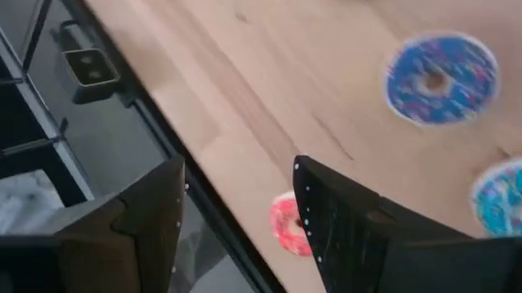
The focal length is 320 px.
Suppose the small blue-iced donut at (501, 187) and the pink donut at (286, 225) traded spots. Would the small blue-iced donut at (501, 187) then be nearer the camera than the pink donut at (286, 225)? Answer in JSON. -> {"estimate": "no"}
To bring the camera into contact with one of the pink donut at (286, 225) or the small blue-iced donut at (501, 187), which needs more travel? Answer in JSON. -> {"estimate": "the pink donut"}
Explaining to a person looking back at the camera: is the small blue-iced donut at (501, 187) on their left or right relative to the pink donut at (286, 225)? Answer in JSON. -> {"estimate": "left"}
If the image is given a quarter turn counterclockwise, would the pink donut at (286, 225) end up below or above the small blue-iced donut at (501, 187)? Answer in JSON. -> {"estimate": "below"}
